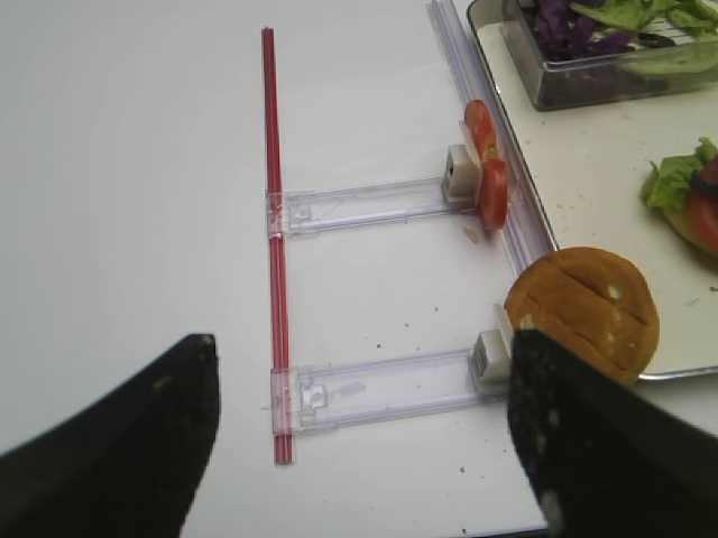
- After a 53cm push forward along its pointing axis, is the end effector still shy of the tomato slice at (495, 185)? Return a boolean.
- false
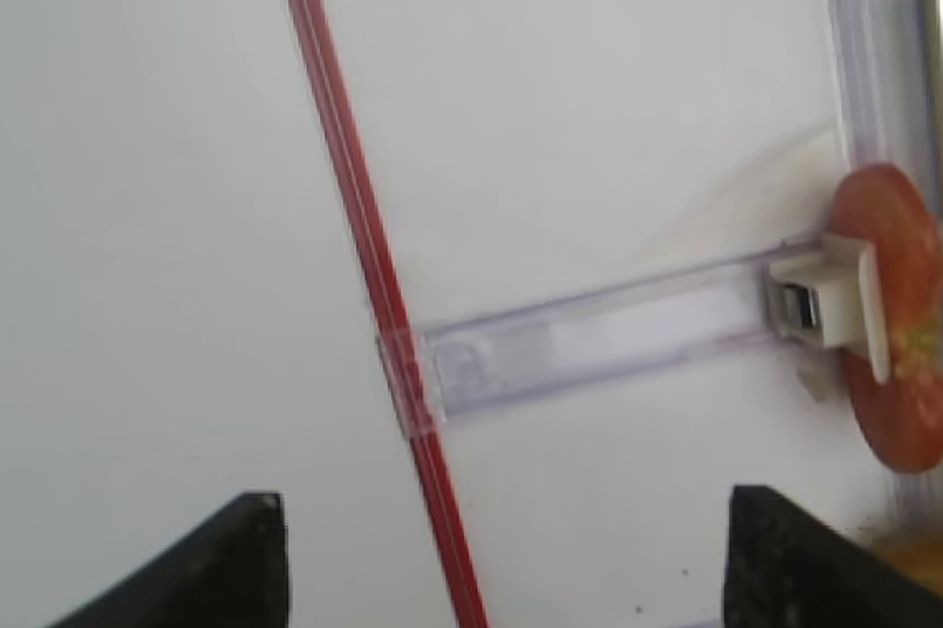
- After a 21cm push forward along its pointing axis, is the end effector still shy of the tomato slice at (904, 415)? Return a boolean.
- false
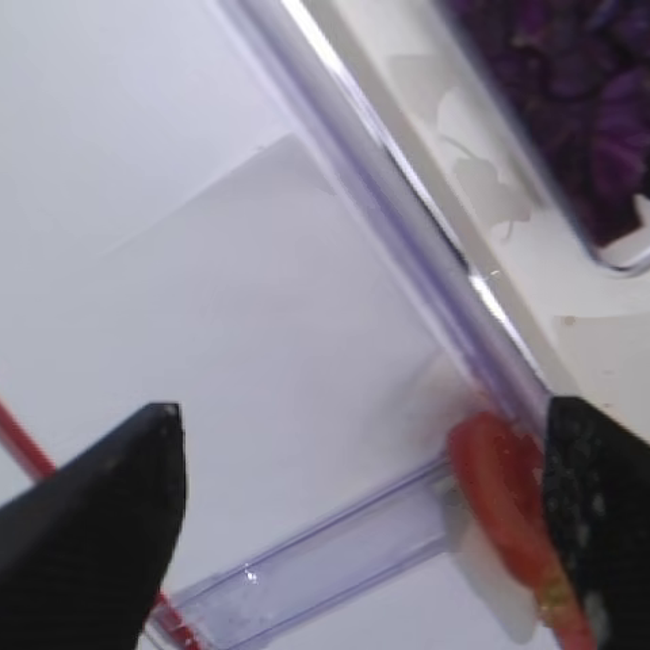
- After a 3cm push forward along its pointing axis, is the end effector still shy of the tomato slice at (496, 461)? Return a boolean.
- true
